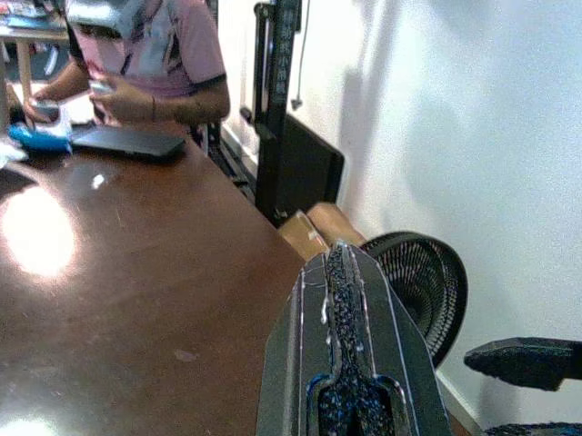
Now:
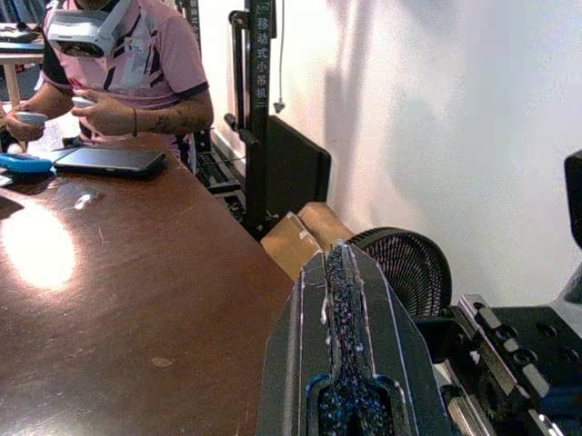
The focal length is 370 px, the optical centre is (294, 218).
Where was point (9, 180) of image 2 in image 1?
[25, 156]
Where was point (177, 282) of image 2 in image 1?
[199, 271]
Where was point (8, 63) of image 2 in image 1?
[22, 41]
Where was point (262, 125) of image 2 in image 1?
[279, 121]
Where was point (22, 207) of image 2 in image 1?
[36, 184]
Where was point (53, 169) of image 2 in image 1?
[69, 148]
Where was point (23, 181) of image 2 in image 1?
[38, 157]
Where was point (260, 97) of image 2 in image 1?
[279, 92]
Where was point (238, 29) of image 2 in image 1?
[263, 21]
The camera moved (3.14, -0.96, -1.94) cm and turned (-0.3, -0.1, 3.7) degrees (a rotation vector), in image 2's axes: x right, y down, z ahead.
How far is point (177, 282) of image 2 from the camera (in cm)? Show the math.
Same point in image 1: (199, 271)
Lens distortion: small
With the camera's turn undone = (199, 271) rotated by (0.3, 0.1, -3.7) degrees = (203, 275)
Parallax in x = 203 - 177 = 26 px
Pixels from centre = 203 - 294 = -91 px
Depth = (focal length · move right - pixels from centre · move ahead) / parallax = (370 · 3.14 - (-91) · (-1.94)) / 26 = (1161.8 - 176.54) / 26 = 985.26 / 26 = 37.9 cm
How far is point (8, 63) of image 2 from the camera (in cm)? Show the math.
Same point in image 1: (22, 41)
Lens distortion: small
With the camera's turn undone = (22, 41) rotated by (0.3, 0.1, -3.7) degrees = (11, 57)
Parallax in y = 57 - 63 = -6 px, too small to triangulate
Depth ≈ 124.3 cm
